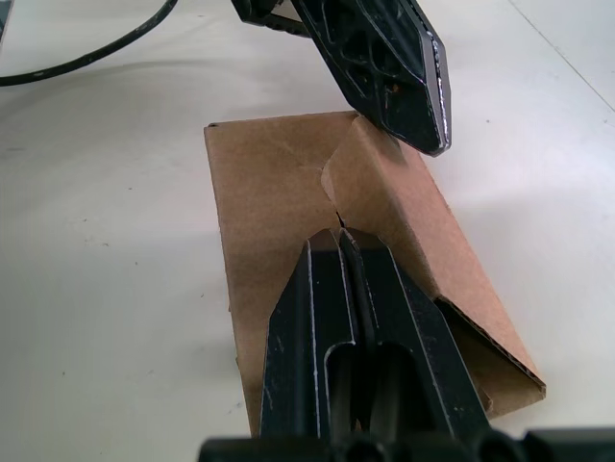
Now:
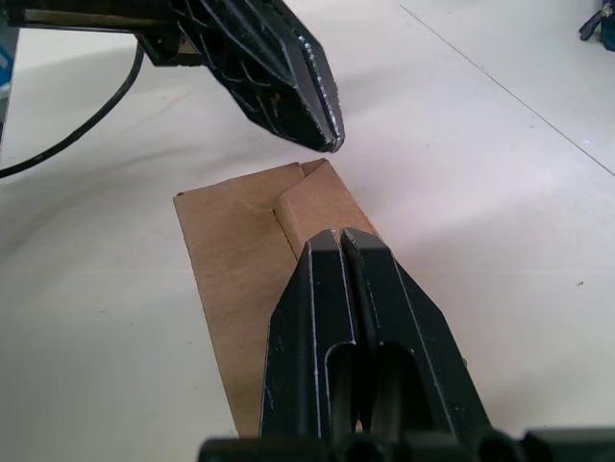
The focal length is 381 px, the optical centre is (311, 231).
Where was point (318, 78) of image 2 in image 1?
moved
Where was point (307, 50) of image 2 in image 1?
moved
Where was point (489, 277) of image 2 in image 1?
[531, 278]
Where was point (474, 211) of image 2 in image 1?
[522, 203]
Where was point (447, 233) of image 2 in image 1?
[491, 222]
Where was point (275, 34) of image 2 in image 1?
moved
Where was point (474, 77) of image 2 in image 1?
[537, 57]
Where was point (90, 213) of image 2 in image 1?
[98, 133]
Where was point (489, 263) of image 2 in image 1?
[533, 262]
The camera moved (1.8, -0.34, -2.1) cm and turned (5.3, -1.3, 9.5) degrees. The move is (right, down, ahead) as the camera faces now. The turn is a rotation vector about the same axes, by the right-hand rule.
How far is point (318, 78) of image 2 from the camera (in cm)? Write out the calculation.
Same point in image 1: it moved, so can't triangulate
Estimated depth ≈ 10.7 cm
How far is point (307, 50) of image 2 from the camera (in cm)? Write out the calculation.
Same point in image 1: it moved, so can't triangulate
Estimated depth ≈ 10.4 cm
